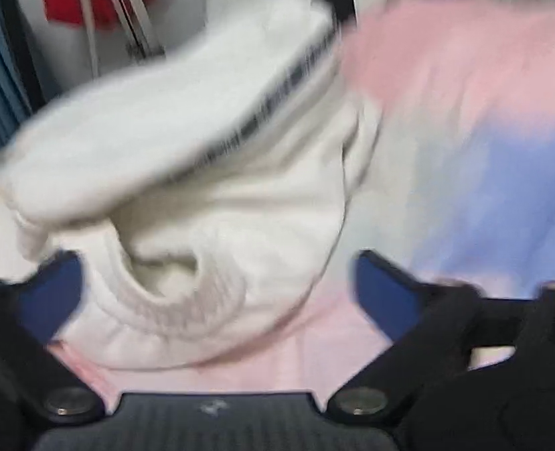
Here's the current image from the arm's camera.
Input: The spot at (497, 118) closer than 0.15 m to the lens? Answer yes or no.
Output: No
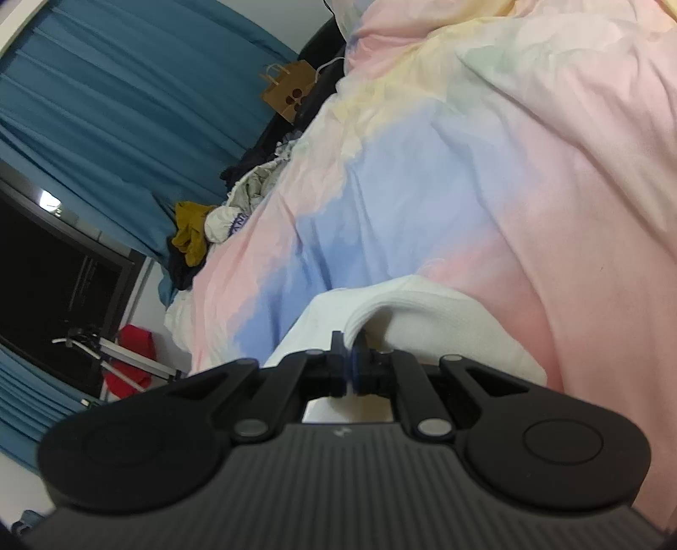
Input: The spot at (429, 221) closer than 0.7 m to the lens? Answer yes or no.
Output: Yes
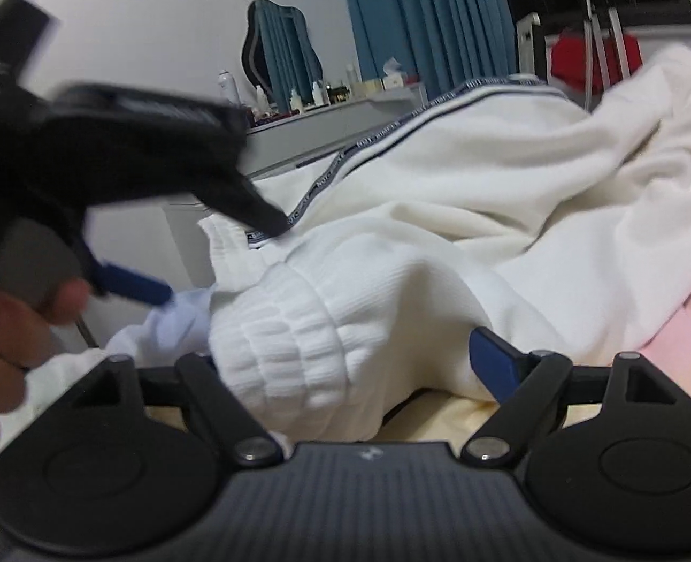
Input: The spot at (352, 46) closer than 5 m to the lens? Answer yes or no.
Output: Yes
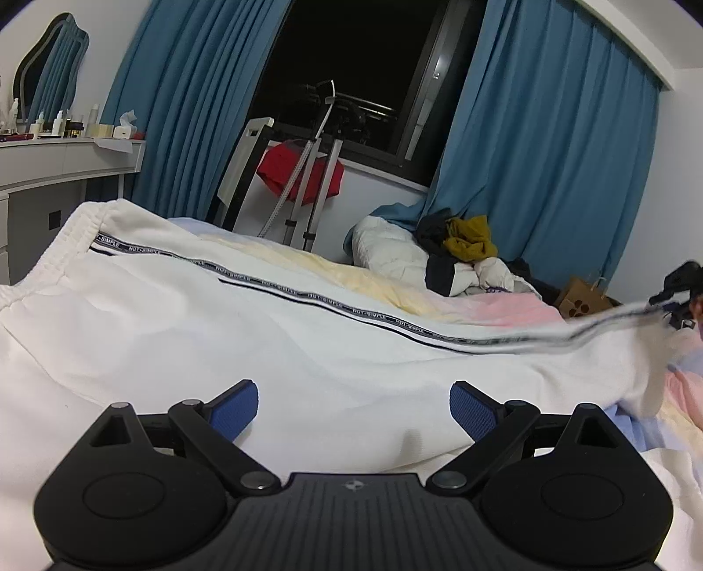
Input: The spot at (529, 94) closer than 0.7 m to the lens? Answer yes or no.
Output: No
